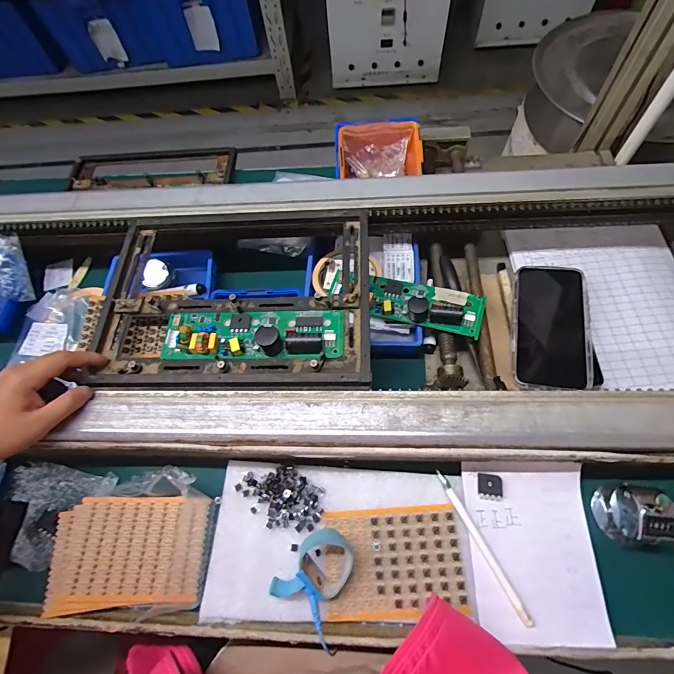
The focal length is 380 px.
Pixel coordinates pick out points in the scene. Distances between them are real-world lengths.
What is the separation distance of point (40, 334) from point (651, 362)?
82.0 centimetres

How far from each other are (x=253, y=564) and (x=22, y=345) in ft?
1.564

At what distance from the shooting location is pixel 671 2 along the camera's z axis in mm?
456

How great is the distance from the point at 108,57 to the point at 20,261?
176.6cm

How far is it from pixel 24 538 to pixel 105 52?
6.998 feet

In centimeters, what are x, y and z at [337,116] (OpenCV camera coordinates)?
(0.1, -104.6, 180.6)

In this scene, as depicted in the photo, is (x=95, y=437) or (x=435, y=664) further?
(x=95, y=437)

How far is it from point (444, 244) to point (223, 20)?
1770 millimetres

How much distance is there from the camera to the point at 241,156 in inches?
62.71

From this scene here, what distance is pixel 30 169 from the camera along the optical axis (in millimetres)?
2042

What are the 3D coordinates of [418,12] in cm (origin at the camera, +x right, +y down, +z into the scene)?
(33.5, -133.7, 157.1)

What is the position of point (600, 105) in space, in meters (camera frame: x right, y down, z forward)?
(0.408, -0.359, 0.590)

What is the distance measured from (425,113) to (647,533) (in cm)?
188.5

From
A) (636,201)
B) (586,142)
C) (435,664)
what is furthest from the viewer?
(586,142)

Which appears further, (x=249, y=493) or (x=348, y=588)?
(x=249, y=493)

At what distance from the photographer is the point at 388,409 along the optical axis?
34.7 cm

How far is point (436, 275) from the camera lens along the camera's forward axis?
507 mm

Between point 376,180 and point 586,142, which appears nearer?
point 376,180

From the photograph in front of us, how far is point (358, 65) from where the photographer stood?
177.1 cm

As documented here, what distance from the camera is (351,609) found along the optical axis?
13.21 inches

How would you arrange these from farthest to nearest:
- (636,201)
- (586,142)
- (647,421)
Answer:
1. (586,142)
2. (636,201)
3. (647,421)

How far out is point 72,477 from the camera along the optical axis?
40.8 cm

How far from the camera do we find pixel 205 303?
0.436m
